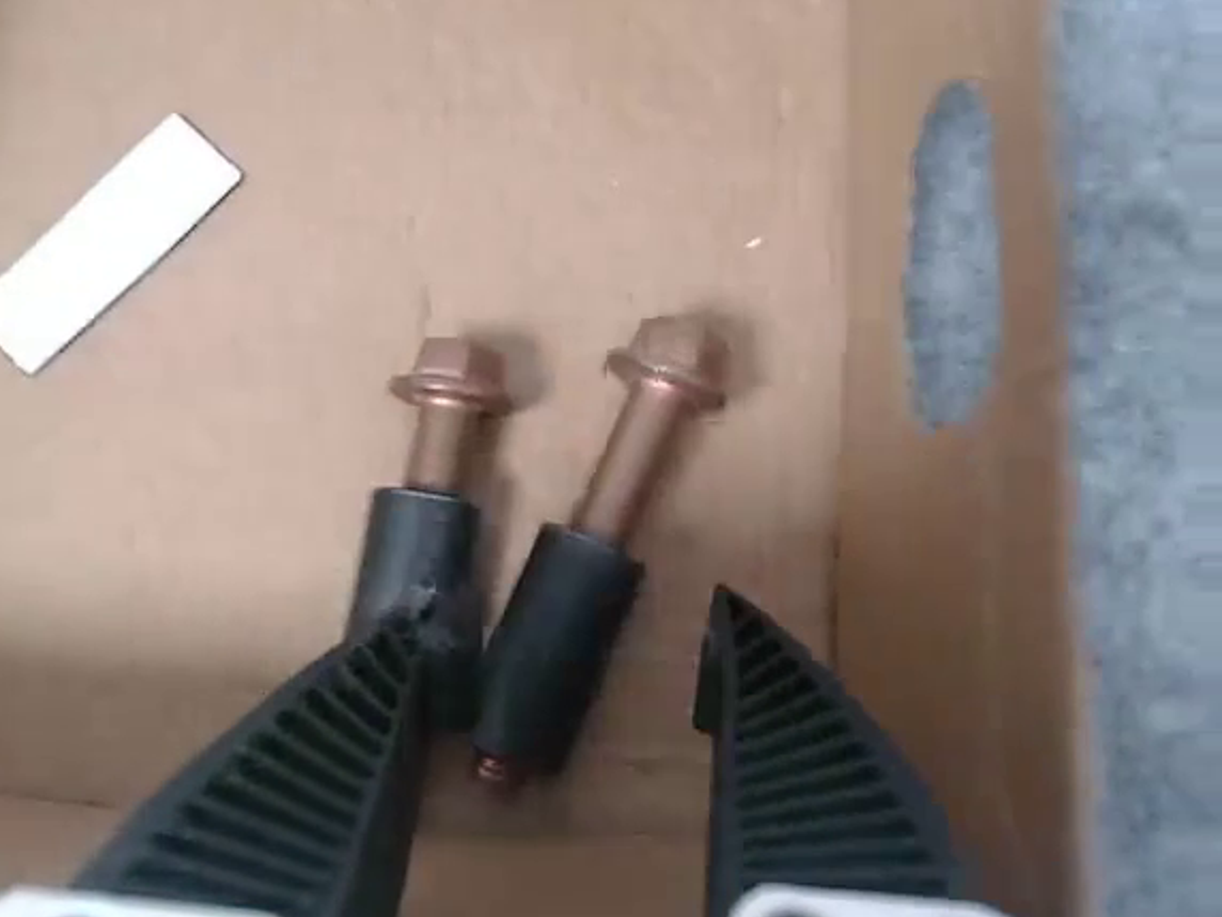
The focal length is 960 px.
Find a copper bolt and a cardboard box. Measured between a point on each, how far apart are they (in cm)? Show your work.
Copper bolt: at (456, 385), depth ≈ 15.2 cm
Cardboard box: at (541, 146), depth ≈ 17.9 cm
Gap in the image plane ≈ 4.8 cm
Depth gap = 17.9 - 15.2 = 2.7 cm
Total distance = √(gap in the image plane² + depth gap²) = √(4.8² + 2.7²) = 5.5 cm
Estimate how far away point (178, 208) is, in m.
0.175
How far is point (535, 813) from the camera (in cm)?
14.5
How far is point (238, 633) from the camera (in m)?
0.162
